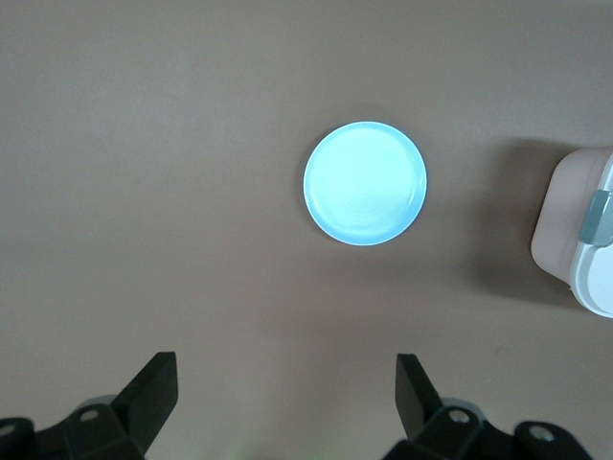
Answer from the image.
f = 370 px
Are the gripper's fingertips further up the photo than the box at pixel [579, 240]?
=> No.
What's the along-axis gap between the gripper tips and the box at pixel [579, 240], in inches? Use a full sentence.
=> Depth-wise, along the approach, the box at pixel [579, 240] lies in front of the fingers by 11.4in.
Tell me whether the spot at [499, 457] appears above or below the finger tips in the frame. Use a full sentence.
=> The spot at [499, 457] appears below the finger tips in the frame.
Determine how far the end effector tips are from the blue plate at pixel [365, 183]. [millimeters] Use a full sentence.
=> Distance from the claw tips to the blue plate at pixel [365, 183] is estimated at 441mm.
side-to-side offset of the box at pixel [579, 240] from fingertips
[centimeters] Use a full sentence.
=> The side-to-side move that centers the gripper on the box at pixel [579, 240] is 34.1cm to the right.
